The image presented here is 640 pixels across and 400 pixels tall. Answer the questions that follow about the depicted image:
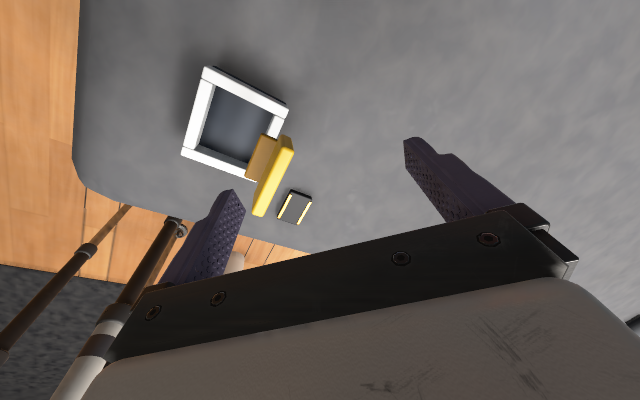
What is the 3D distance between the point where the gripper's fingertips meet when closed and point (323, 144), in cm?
19.5

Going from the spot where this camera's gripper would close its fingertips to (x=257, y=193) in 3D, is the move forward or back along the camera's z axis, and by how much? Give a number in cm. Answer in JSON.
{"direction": "forward", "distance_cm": 6.5}

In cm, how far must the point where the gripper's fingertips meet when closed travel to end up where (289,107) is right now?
18.7

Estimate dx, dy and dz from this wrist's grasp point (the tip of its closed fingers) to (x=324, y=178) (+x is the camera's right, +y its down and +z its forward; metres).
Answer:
(0.008, -0.020, 0.213)

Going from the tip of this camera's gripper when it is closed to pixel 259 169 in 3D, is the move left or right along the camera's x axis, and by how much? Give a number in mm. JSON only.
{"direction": "left", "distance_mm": 61}

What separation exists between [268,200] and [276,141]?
61 millimetres

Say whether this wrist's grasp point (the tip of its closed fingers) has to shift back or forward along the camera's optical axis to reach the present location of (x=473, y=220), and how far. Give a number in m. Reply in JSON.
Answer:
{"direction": "back", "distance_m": 0.091}

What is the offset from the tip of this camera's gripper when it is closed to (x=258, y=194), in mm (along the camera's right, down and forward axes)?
(-54, 9, 58)

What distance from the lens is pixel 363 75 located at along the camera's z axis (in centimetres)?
29.7

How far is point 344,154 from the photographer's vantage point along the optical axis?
350 millimetres

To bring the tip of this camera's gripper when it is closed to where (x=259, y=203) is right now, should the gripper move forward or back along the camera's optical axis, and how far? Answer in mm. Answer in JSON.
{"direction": "forward", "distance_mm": 56}

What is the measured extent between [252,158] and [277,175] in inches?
2.01

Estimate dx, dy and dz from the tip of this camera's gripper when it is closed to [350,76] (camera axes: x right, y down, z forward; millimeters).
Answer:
(40, -142, 143)

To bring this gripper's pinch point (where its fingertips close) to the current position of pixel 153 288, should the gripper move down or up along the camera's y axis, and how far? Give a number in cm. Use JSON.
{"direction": "down", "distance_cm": 4.8}

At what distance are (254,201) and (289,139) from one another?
0.066 metres

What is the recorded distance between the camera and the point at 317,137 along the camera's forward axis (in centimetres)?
32.9

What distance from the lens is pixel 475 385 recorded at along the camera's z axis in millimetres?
36

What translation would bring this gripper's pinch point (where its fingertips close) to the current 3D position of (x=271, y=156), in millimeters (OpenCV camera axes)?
(-44, -26, 65)

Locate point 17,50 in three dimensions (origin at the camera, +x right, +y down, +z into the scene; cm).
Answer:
(-108.4, -53.6, 83.5)

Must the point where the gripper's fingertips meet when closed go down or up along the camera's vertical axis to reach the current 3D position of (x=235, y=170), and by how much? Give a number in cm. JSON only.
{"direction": "up", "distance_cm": 2.2}
